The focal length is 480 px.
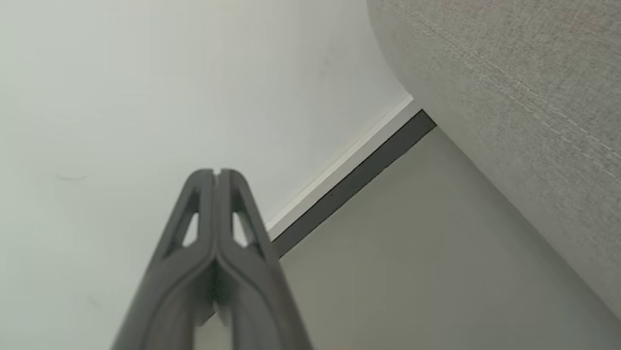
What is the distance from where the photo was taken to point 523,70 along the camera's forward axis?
0.267 metres

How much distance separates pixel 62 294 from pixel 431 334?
1.944 feet

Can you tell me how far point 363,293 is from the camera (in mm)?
698

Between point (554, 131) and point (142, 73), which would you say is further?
point (142, 73)

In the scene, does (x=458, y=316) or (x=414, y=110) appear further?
(x=414, y=110)

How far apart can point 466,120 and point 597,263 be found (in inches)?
4.54

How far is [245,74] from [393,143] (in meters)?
0.256

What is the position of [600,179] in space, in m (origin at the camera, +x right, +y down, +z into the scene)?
(0.124, 0.002, 0.228)

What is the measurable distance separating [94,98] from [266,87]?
23.1cm

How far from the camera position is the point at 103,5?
522 millimetres

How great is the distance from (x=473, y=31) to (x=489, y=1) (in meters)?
0.019

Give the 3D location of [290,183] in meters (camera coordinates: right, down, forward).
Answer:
(-0.034, 0.012, 0.754)

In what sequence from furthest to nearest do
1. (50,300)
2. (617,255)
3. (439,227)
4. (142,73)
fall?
1. (50,300)
2. (439,227)
3. (142,73)
4. (617,255)

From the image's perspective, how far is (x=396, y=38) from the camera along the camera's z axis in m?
0.398

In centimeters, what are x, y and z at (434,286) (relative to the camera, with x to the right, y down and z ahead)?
(15.0, 13.8, 63.3)

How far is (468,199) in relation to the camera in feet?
2.177

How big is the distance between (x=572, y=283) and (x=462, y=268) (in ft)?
0.394

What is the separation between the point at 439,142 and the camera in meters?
0.739

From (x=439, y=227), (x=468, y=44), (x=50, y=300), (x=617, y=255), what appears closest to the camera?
(x=617, y=255)

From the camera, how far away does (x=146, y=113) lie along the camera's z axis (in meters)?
0.617

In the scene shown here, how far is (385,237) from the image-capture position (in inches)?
28.46

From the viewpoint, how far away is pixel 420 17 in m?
0.357

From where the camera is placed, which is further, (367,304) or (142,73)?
(367,304)
